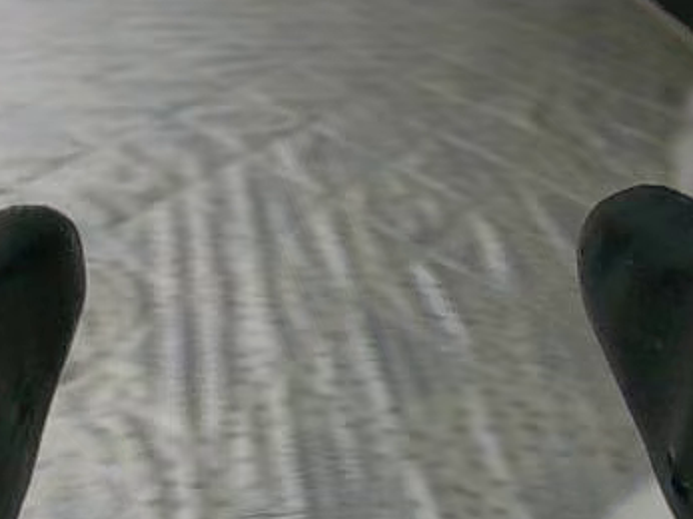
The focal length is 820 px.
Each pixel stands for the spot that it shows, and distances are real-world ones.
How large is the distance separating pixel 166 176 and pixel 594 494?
42.6 cm

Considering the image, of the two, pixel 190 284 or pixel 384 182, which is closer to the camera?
pixel 190 284

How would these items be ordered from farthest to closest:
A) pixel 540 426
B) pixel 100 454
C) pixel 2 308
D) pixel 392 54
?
pixel 392 54, pixel 540 426, pixel 100 454, pixel 2 308

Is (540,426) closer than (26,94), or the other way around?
(540,426)

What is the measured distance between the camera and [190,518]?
476 mm

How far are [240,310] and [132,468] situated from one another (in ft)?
0.51

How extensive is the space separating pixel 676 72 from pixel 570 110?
0.24 metres

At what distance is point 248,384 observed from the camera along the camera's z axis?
0.56 metres

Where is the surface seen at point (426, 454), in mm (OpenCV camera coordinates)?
(51, 127, 546)

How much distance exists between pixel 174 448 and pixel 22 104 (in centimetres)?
41.8

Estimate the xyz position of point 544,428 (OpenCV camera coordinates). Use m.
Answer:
(0.136, 0.117, 0.585)

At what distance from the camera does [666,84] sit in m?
1.07

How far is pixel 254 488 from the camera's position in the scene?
1.639ft

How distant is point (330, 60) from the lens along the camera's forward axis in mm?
943

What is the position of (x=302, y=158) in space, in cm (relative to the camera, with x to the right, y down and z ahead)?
(-4.3, -9.7, 78.1)

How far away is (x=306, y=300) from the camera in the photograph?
63.4 centimetres

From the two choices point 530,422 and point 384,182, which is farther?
point 384,182

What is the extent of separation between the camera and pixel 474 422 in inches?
22.68

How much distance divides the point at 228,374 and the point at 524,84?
1.963 feet

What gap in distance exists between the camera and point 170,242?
0.65m

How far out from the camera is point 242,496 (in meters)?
0.49

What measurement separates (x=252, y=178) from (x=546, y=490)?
14.37 inches

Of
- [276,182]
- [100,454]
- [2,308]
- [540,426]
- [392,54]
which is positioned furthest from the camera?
[392,54]
